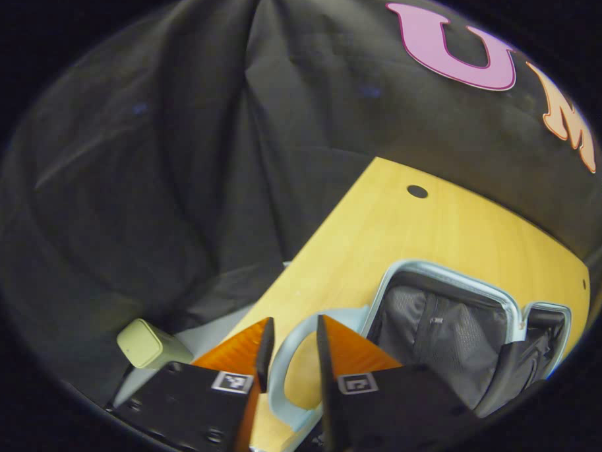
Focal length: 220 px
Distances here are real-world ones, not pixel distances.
How far does pixel column 471, row 272 sit from pixel column 188, row 270? Tell me briefly. Answer: Best guess: 723 millimetres.
How far does pixel column 342, row 266 sit from pixel column 372, row 358? Tell me briefly. Answer: Best guess: 224 millimetres.
How far does pixel column 268, row 105 sit from pixel column 213, row 173? Tell me briefly. Answer: Best guess: 277 millimetres.
I'd like the distance from the camera to pixel column 268, row 105. Tell me briefly. Answer: About 517 millimetres.
